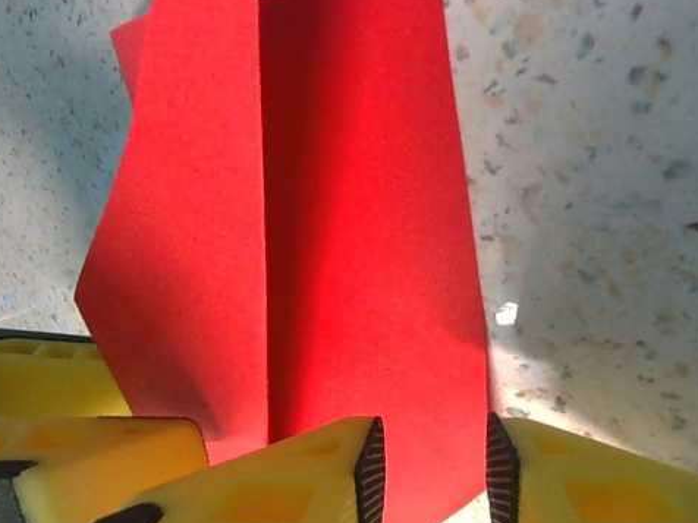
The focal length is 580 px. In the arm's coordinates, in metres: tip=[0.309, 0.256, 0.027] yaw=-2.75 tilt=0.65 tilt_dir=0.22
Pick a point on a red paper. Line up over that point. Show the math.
Red paper: pixel (172, 280)
Going straight down, the gripper lands at: (494, 389)
Gap right in the image ≈ -0.074 m
Gap up in the image ≈ 0.009 m
Image right, in the arm's axes = (cos(yaw), sin(yaw)) = (cos(-2.75), sin(-2.75)) = (-0.924, -0.382)
Image up, in the arm's axes = (-sin(yaw), cos(yaw)) = (0.382, -0.924)
Move = gap right · image right + gap up · image up = -0.074 · (-0.924, -0.382) + 0.009 · (0.382, -0.924) = (0.072, 0.020) m
New position = tip + move = (0.309, 0.256) + (0.072, 0.020) = (0.381, 0.276) m
Distance to move = √(0.072² + 0.020²) = 0.075 m
Already lined up (within 0.02 m)? 0.075 ≥ 0.02, so no
